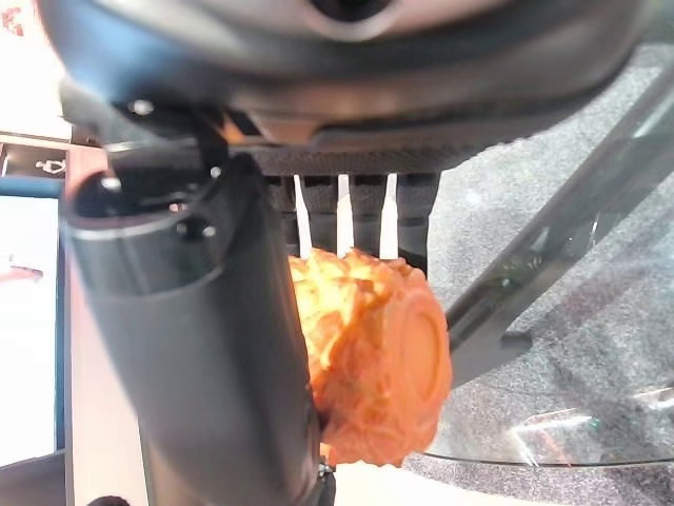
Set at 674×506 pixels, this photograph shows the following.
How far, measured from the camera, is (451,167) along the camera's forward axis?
0.086 metres

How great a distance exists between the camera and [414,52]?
45 mm

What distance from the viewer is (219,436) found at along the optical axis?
65mm

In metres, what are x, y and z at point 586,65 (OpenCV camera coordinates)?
(0.036, -0.028, 0.045)

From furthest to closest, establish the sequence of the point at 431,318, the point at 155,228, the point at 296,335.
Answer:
the point at 431,318 > the point at 296,335 > the point at 155,228

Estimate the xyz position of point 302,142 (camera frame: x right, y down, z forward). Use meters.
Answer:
(-0.006, -0.023, 0.061)

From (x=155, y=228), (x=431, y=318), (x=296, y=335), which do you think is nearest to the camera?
(x=155, y=228)

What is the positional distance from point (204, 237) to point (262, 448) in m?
0.050

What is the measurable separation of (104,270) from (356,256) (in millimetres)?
91

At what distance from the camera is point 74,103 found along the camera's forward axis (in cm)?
5.0

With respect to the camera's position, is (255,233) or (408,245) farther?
(408,245)

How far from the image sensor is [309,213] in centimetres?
14.4

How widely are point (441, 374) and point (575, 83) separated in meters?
0.099

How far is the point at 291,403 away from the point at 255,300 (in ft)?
0.100

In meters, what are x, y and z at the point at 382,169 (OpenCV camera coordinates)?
(0.013, -0.024, 0.083)

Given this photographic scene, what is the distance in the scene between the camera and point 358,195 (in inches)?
5.18

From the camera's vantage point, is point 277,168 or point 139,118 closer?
point 139,118

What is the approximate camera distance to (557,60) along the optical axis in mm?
45

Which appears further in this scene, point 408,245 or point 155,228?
point 408,245

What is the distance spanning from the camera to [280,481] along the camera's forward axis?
77 millimetres

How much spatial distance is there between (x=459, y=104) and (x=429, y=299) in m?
0.077

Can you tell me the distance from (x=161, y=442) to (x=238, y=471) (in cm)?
1.8

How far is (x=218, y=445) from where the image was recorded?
0.216 feet
